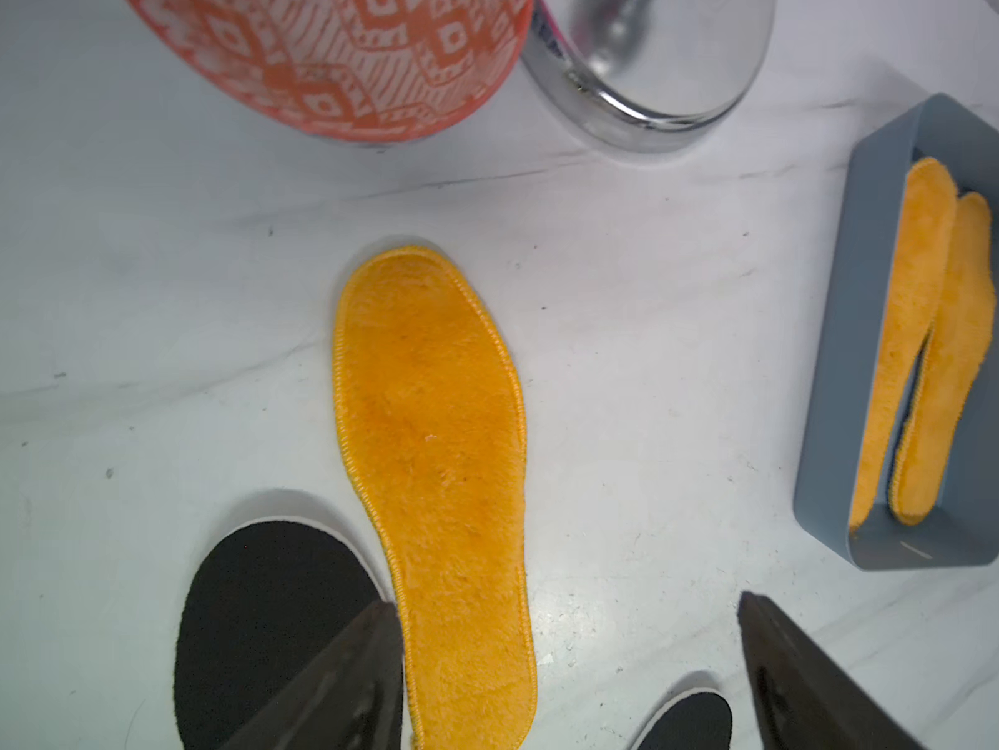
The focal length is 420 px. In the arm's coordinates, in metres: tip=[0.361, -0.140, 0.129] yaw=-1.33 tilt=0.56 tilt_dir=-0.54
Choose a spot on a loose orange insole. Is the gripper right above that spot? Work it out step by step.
Loose orange insole: at (431, 455)
Spot straight below the gripper: (459, 474)
Offset right in the image ≈ -0.012 m
Offset up in the image ≈ 0.010 m
Image right, in the arm's axes = (cos(yaw), sin(yaw)) = (cos(-1.33), sin(-1.33)) = (0.238, -0.971)
Image up, in the arm's axes = (-sin(yaw), cos(yaw)) = (0.971, 0.238)
Move = offset right × image right + offset up × image up = -0.012 × (0.238, -0.971) + 0.010 × (0.971, 0.238) = (0.007, 0.014) m
Goal = tip + move = (0.361, -0.140) + (0.007, 0.014) = (0.368, -0.126) m
Length of the move = √(0.007² + 0.014²) = 0.016 m
Lined up (within 0.02 m)? 0.016 < 0.02, so yes
